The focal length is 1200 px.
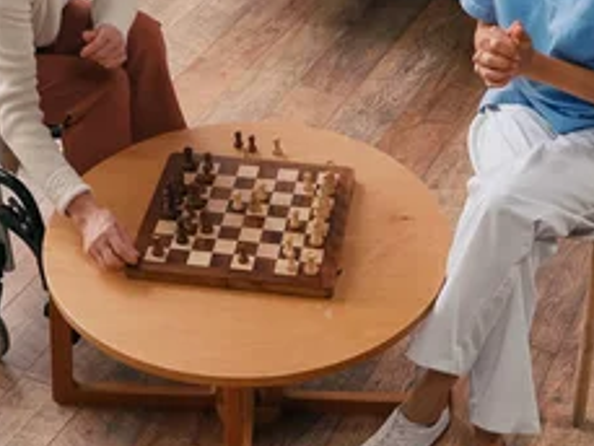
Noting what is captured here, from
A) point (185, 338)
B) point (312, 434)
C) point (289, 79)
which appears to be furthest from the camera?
point (289, 79)

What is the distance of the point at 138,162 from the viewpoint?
1.90 m

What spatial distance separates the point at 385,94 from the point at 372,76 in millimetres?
88

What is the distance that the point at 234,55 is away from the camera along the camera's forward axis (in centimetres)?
298

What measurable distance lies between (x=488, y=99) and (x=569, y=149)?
226 millimetres

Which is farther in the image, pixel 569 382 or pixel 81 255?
pixel 569 382

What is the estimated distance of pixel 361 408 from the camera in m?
2.04

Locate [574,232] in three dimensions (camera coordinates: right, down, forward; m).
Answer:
(0.40, 0.01, 1.76)

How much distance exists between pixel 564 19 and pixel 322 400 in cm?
75

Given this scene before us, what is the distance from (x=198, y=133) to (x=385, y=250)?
42cm

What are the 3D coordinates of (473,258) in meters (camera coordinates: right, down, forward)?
(0.24, 0.05, 1.69)

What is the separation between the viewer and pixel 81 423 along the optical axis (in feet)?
6.64

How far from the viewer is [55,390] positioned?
2.03m

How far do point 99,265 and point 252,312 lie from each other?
0.77 feet

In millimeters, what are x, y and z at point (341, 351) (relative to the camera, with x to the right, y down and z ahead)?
(56, 165, 1562)

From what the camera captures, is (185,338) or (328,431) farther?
(328,431)

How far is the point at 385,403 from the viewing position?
2031 mm

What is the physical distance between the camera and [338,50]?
9.91 ft

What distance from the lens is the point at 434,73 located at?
2.94 m

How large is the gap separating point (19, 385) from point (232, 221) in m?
0.59

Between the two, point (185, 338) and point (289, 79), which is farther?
point (289, 79)

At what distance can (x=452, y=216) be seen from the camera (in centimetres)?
249

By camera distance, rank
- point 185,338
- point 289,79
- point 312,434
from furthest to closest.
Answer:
point 289,79 → point 312,434 → point 185,338
